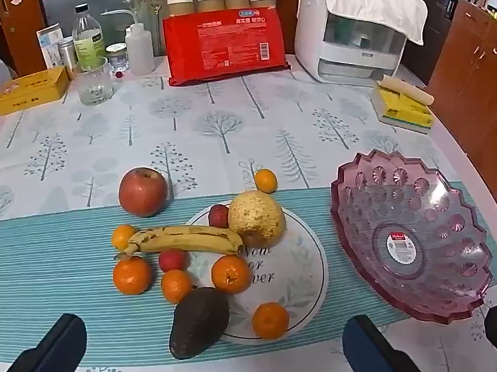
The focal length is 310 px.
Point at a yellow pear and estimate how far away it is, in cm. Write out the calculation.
Pixel: (256, 218)
Opposite edges: (228, 218), (285, 218)
Apparent span = 285 - 228 = 57 px
Real span ≈ 6.7 cm
Depth = focal length · real span / apparent span = 310 · 6.7 / 57 = 36.4 cm
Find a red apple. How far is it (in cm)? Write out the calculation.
Pixel: (143, 191)
Opposite edges: (118, 192), (169, 192)
Apparent span = 169 - 118 = 51 px
Real span ≈ 6.8 cm
Depth = focal length · real span / apparent span = 310 · 6.8 / 51 = 41.3 cm
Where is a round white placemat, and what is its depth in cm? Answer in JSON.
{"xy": [305, 272], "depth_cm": 37.3}
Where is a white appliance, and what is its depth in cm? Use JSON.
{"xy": [357, 29], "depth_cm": 51.8}
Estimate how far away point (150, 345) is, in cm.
32.3
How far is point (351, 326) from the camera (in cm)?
10.1
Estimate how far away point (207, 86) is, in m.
0.616
